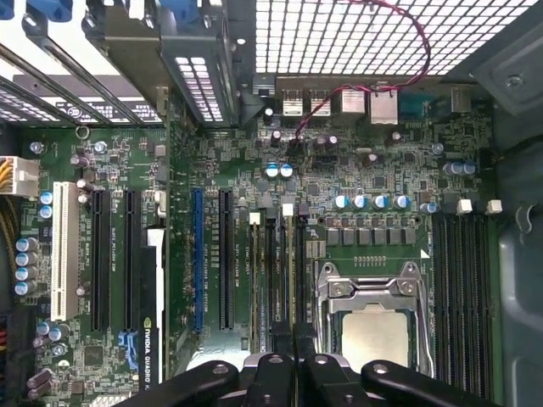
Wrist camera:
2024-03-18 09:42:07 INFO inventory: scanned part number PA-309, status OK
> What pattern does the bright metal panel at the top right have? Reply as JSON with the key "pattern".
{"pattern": "grid of small holes"}
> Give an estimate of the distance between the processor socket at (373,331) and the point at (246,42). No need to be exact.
186 mm
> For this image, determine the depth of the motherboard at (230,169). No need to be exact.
226 mm
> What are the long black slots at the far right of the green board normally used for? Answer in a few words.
Holding memory modules
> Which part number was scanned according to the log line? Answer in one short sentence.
The scanned part number was PA-309.
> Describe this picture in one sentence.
It shows the inside of an open computer case with green circuit boards, expansion slots and a processor in its socket, with a black gripper at the bottom edge.
